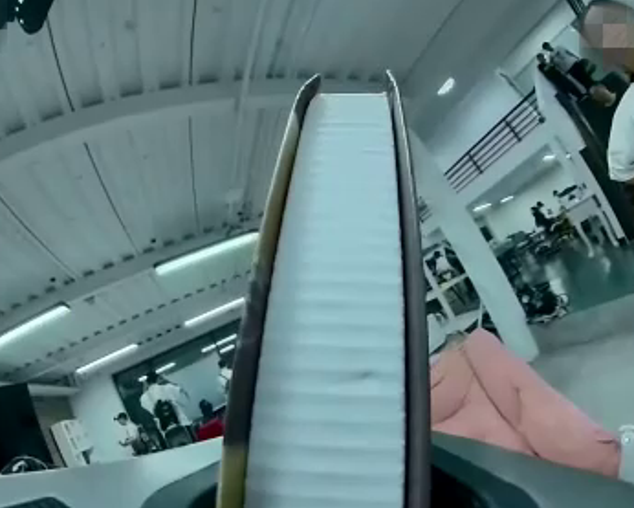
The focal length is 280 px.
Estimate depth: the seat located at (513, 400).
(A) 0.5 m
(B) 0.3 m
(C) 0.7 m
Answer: C
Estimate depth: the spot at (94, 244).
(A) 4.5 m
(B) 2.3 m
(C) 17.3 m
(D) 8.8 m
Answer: B
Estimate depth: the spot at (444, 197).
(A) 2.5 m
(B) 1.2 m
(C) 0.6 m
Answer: A
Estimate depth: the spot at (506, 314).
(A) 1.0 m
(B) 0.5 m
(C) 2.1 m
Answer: C
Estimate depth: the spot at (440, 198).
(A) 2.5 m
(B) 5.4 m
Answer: A
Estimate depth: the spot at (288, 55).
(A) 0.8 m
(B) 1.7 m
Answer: B
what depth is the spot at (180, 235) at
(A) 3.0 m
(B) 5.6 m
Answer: A
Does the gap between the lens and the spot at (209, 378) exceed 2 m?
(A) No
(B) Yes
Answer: B
